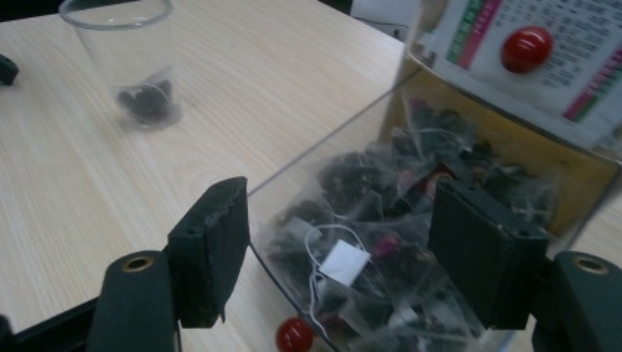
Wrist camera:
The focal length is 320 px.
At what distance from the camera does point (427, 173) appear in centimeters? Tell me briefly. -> Depth: 17.5 cm.
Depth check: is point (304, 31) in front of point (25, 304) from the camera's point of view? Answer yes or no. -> No
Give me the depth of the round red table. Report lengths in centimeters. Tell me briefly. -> This photo doesn't show any round red table.
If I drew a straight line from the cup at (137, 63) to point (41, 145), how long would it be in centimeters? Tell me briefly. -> 11.5 cm or so.
